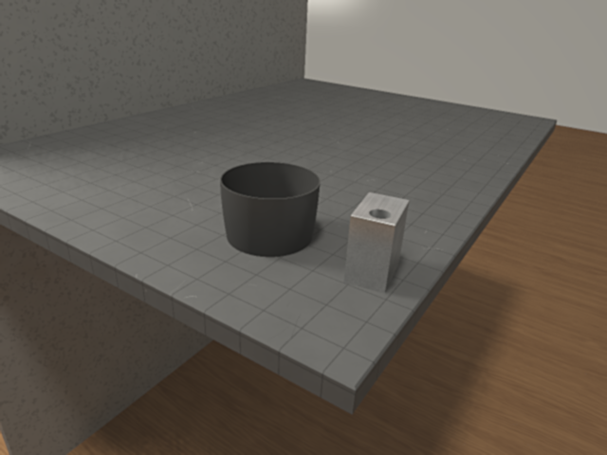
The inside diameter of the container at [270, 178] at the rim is 11.1 cm.
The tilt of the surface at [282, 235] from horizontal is 85°.
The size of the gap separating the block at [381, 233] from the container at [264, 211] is 5.7 cm.
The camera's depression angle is 28°.
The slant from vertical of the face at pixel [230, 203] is 2°.
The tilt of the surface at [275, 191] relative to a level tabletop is 86°.
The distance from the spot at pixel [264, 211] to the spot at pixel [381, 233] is 12.6 cm.
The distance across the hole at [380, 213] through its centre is 2.2 cm.
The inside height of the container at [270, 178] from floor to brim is 7.1 cm.
